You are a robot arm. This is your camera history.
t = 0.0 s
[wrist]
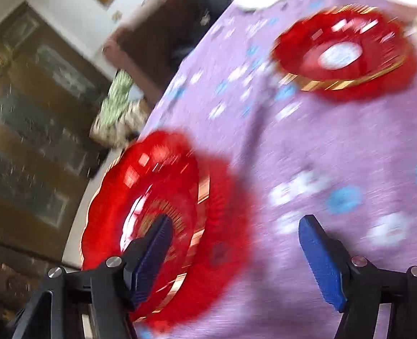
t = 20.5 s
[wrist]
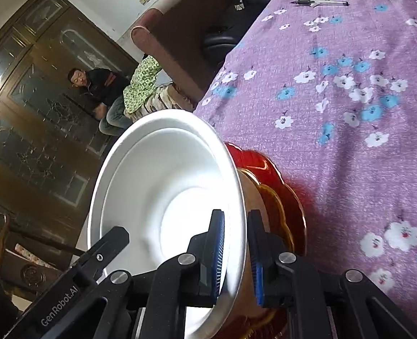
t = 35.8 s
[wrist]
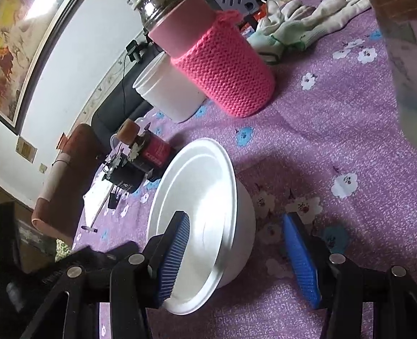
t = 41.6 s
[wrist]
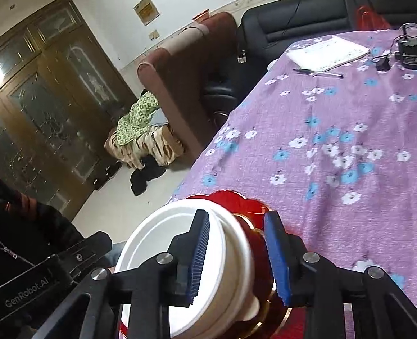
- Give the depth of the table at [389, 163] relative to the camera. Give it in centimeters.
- 19.9 cm
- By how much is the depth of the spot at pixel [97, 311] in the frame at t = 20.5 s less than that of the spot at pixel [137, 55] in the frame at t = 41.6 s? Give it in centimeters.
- 251.4 cm
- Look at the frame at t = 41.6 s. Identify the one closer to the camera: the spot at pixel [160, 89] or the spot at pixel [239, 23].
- the spot at pixel [160, 89]
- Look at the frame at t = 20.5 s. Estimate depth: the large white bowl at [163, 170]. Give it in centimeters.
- 17.7 cm
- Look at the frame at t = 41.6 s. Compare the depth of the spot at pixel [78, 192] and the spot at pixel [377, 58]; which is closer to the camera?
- the spot at pixel [377, 58]
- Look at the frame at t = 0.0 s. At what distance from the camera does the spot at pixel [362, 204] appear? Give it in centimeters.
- 11.8 cm
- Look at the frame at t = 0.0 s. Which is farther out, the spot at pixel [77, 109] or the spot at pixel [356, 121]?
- the spot at pixel [77, 109]
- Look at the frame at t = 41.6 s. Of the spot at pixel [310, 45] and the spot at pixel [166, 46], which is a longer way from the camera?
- the spot at pixel [166, 46]
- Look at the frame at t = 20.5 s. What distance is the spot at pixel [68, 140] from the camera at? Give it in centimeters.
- 244.5 cm
